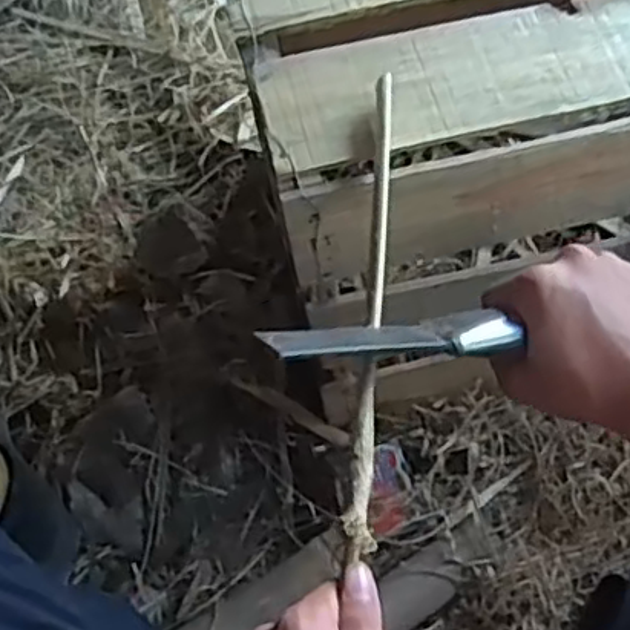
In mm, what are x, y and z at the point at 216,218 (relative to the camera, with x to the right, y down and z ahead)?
(-104, -103, 936)

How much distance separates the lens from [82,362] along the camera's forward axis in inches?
35.37

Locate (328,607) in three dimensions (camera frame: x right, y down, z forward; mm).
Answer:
(6, 131, 384)

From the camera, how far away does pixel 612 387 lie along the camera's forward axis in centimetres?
42.4

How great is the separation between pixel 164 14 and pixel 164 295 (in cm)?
39.4

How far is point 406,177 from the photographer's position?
51.6cm

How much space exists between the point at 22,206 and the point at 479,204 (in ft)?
1.983

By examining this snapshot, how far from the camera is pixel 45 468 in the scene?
0.826 metres

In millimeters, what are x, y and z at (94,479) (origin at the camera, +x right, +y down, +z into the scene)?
(-201, 151, 807)

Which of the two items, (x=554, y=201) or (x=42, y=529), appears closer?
(x=554, y=201)

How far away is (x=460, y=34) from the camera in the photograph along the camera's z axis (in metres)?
0.553

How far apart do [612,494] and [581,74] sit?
0.346 m

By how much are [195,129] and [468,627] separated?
620 mm

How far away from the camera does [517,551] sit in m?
0.670

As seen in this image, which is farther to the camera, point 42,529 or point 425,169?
point 42,529

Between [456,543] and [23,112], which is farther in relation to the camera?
[23,112]

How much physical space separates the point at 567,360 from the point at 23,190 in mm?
734

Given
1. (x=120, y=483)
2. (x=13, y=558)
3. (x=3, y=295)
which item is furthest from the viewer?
(x=3, y=295)

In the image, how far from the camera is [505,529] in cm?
70.7

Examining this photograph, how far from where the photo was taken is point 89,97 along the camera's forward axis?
102.8 centimetres

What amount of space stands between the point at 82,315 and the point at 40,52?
36.8 cm

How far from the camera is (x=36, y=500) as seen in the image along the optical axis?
2.464ft

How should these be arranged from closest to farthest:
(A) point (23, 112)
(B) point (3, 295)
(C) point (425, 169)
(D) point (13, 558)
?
(D) point (13, 558) < (C) point (425, 169) < (B) point (3, 295) < (A) point (23, 112)
